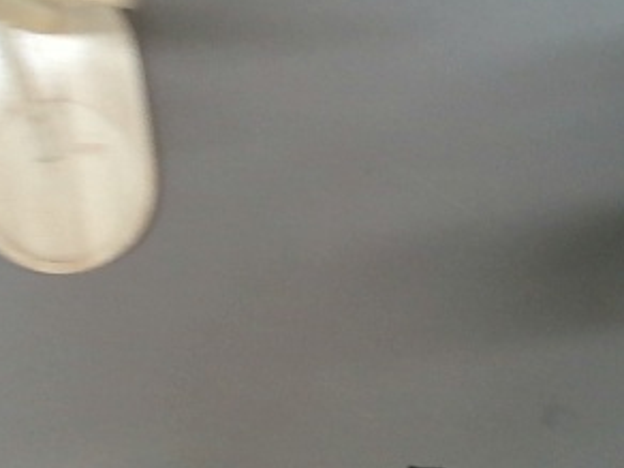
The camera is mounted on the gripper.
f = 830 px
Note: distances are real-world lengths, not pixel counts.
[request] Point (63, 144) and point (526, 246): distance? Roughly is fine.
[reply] approx. 36 centimetres
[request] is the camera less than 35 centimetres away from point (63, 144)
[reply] no
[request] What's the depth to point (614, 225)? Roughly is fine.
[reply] approx. 67 centimetres
